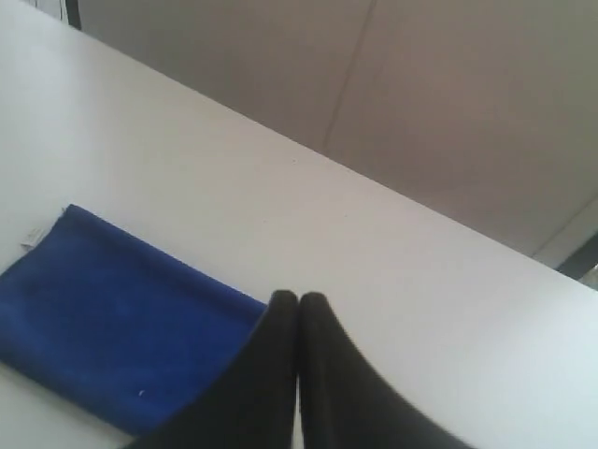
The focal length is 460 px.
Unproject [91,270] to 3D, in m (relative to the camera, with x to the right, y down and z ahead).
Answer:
(-0.221, 0.071, 0.496)

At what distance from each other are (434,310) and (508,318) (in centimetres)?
9.5

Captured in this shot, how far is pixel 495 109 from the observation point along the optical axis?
33.28 inches

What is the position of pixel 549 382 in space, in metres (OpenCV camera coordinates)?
(0.283, 0.199, 0.523)

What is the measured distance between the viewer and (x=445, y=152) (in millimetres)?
939

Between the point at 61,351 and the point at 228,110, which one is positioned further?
the point at 228,110

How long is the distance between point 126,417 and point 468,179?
31.12 inches

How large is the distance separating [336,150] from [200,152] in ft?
1.438

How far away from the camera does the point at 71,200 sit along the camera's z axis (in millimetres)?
561

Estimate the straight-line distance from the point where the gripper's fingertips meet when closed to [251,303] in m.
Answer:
0.382

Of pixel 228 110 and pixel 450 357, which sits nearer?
pixel 450 357

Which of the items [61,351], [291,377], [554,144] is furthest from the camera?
[554,144]

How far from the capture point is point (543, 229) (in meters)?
0.997

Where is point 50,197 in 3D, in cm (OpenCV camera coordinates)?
(-29.7, -0.8, 55.9)

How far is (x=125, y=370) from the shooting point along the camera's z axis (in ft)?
1.429

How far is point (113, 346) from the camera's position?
0.449 meters

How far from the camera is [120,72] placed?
28.89 inches

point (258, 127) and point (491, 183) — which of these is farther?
point (491, 183)

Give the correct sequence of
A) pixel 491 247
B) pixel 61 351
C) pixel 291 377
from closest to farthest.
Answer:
1. pixel 291 377
2. pixel 61 351
3. pixel 491 247

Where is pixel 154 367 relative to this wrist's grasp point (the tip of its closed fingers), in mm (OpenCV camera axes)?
(-136, 123, 323)

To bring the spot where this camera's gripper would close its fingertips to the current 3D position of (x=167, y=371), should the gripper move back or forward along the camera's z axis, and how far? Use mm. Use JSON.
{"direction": "forward", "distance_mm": 323}

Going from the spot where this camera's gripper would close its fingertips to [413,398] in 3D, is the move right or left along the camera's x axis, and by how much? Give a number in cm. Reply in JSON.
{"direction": "right", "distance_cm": 12.0}

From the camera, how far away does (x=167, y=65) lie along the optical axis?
1.030 metres

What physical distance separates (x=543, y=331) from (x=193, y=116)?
556 mm

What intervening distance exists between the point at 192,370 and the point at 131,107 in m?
0.414

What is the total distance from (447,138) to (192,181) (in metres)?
0.540

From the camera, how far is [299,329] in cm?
9.5
